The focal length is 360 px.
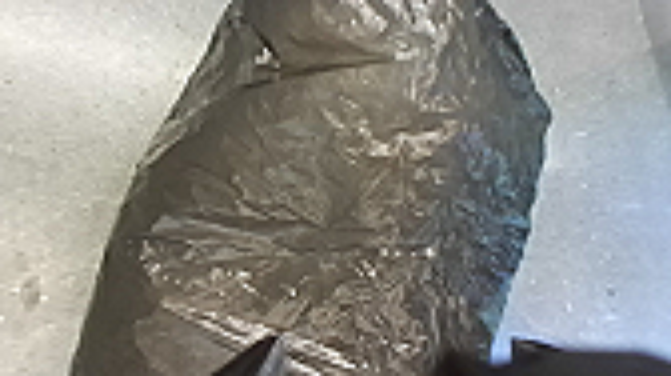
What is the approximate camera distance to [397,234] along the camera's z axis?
0.425 feet

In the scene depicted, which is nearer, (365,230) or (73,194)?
(365,230)

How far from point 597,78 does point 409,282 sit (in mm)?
813

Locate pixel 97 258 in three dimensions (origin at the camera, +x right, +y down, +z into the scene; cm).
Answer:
(-20.5, 6.0, 31.2)

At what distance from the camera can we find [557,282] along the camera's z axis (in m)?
0.62

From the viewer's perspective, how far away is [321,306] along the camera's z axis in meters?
0.14

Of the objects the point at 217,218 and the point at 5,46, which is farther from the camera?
the point at 5,46

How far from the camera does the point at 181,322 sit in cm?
14.6

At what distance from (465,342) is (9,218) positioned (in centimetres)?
34.7

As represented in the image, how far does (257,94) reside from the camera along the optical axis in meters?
0.14

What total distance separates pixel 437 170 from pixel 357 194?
3.3 centimetres

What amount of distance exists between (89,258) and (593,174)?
2.647ft

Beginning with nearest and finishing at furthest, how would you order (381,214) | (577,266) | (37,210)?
(381,214) → (37,210) → (577,266)

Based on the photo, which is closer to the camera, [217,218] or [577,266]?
[217,218]

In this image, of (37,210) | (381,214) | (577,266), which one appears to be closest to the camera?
(381,214)

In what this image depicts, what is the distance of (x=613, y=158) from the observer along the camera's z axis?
0.72 m

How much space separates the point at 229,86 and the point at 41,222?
0.26 meters

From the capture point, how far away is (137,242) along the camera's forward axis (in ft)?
0.51

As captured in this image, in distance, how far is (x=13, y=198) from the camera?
0.963 ft

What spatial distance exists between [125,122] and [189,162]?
9.16 inches

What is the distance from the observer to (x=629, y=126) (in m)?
0.75

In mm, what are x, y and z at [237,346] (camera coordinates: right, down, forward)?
(-34, 54, 125)

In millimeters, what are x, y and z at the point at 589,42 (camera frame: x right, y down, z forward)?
(514, -296, 733)
